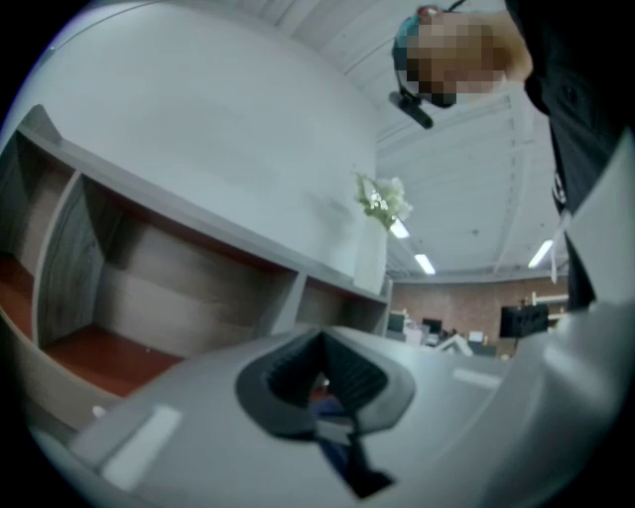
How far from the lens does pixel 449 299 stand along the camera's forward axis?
136.75 inches

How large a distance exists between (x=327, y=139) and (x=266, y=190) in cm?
35.8

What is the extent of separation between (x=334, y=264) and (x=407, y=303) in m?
5.14

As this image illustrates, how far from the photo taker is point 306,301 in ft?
1.12

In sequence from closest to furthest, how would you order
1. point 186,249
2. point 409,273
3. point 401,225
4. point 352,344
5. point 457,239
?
point 352,344, point 186,249, point 401,225, point 457,239, point 409,273

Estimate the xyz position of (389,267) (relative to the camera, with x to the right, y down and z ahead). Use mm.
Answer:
(2256, 428, 4494)

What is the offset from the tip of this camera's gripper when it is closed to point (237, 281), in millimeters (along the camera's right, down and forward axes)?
(-157, -3, 143)

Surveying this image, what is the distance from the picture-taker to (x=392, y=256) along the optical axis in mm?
3833

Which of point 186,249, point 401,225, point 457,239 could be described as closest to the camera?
point 186,249

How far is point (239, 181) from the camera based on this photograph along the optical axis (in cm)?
27.4

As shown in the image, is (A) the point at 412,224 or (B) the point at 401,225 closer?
(B) the point at 401,225

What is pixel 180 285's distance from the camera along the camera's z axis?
195 millimetres

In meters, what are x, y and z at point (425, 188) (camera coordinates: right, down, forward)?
(1.397, -0.868, 1.627)

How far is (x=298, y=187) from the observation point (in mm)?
369

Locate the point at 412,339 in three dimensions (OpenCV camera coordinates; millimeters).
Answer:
(1342, 1234, 1767)

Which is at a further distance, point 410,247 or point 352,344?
point 410,247

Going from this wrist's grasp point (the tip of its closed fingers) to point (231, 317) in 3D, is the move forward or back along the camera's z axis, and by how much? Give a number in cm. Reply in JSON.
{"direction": "forward", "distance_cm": 12.8}

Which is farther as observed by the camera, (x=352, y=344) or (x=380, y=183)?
(x=380, y=183)

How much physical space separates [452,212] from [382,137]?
64.17 inches

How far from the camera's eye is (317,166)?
0.42 metres

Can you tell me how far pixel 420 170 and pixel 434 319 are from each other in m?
4.19

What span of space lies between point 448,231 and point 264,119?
10.421 ft

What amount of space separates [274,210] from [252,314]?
0.728 ft

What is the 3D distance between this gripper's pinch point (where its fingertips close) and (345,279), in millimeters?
299

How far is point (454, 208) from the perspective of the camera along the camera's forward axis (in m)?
1.73

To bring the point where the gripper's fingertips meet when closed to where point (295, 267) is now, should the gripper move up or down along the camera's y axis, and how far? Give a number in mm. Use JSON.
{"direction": "up", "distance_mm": 36}

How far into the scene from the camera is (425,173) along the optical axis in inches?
56.40
